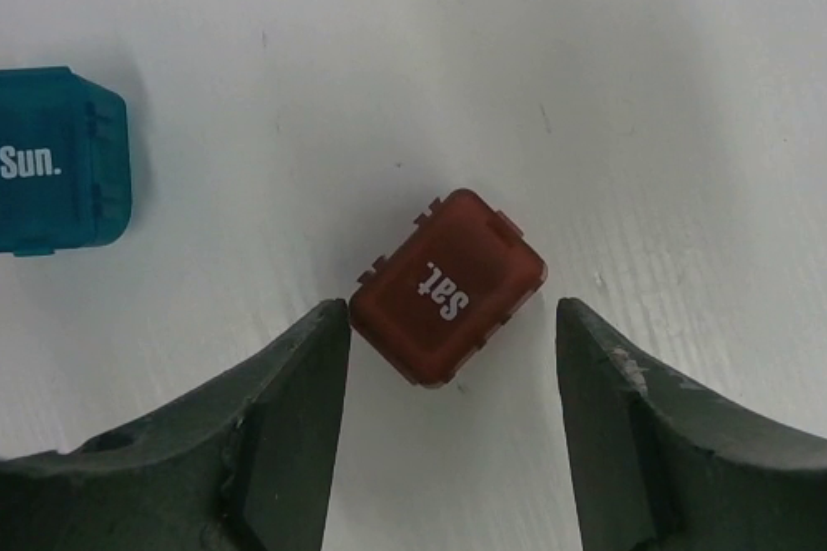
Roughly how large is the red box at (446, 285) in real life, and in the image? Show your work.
Actual span ≈ 3.9 cm
Opposite edges: (382, 352), (509, 221)
Span in the image = sqrt((509 - 382)^2 + (352 - 221)^2) = 182 px
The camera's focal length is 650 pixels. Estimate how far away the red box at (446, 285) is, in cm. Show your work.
Distance from the camera = focal length * actual span / span in the image = 650 * 3.9 / 182 = 13.9 cm
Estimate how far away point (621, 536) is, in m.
0.090
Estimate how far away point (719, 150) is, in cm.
16.4
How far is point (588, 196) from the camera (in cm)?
16.3
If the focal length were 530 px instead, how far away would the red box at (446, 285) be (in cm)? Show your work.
Distance from the camera = focal length * actual span / span in the image = 530 * 3.9 / 182 = 11.4 cm
